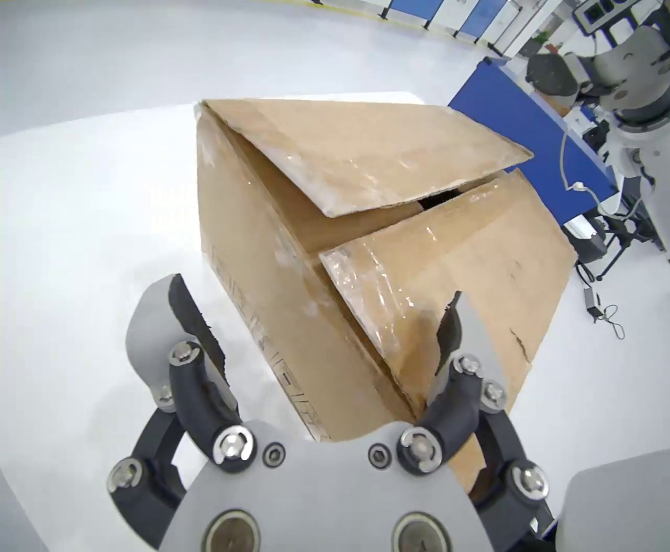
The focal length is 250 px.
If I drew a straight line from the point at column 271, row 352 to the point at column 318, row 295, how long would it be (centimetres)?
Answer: I get 10.7 centimetres.
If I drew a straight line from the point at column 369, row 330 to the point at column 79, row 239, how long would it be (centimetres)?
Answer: I get 28.2 centimetres.
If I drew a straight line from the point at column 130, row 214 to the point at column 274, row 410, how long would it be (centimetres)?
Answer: I get 24.5 centimetres.
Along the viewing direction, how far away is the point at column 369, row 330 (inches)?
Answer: The point at column 369, row 330 sits about 4.3 inches away.
